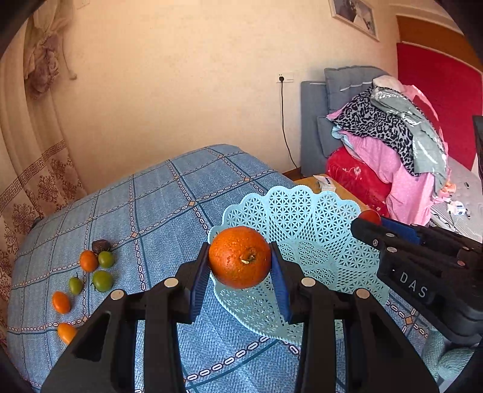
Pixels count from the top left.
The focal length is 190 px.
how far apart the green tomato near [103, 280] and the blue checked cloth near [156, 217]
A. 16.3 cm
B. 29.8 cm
A. 16.3 cm

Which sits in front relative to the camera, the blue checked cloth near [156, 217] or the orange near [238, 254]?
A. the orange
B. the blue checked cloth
A. the orange

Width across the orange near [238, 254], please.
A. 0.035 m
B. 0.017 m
A. 0.035 m

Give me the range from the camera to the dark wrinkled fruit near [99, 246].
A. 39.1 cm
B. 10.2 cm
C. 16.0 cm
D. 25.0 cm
D. 25.0 cm

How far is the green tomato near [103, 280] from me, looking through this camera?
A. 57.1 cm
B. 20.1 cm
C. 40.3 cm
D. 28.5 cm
B. 20.1 cm

